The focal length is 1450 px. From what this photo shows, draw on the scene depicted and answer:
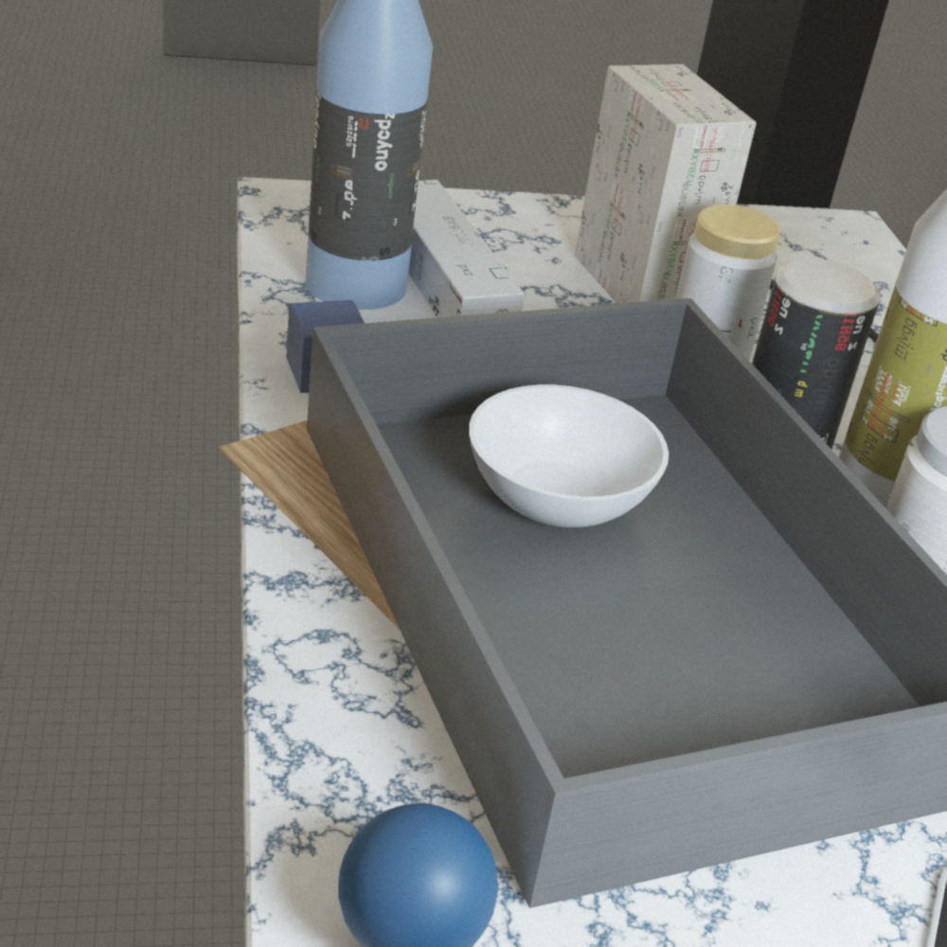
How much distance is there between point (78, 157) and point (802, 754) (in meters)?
2.514

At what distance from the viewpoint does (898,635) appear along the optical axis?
78.7 centimetres

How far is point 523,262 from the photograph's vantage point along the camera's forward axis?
3.765ft

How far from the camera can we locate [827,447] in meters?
0.839

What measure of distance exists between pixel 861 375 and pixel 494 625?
1.379 feet

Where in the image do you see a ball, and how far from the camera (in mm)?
(418, 880), 573 mm

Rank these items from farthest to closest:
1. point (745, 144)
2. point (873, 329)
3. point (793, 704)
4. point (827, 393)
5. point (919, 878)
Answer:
point (873, 329) > point (745, 144) > point (827, 393) > point (793, 704) > point (919, 878)

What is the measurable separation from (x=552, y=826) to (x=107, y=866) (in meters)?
1.019

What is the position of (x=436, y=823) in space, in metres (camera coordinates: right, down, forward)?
(-0.015, 0.142, 0.590)

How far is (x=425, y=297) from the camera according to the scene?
3.535 ft

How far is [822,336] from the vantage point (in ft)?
2.938

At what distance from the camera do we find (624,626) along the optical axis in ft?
2.625

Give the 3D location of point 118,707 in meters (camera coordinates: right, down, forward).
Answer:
(-0.412, 0.272, 1.688)

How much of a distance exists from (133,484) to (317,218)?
1.087m

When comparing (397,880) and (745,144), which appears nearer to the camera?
(397,880)

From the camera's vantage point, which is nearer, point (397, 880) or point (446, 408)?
point (397, 880)

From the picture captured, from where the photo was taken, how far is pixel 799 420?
859 mm

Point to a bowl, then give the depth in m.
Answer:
[566,454], 0.914 m

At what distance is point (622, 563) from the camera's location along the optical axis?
2.772 feet
